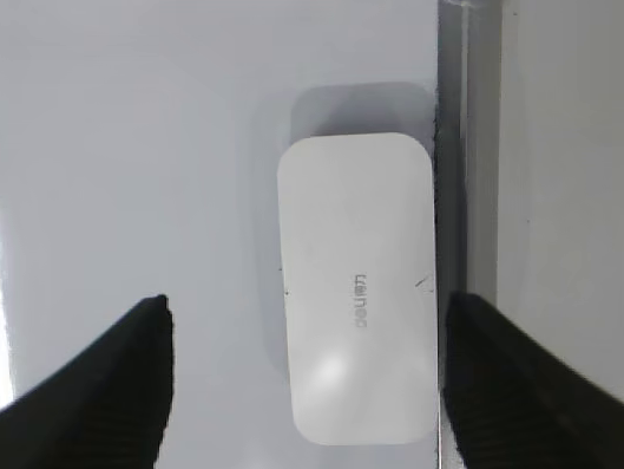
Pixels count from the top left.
the eraser located at x=356, y=287 depth estimate (cm) = 24.4
the spot at x=289, y=397 depth value (cm) = 28.1
3D dist the spot at x=242, y=175 to the eraser located at x=356, y=287 (cm) = 7.2
camera depth of the spot at x=199, y=46 (cm) = 24.7
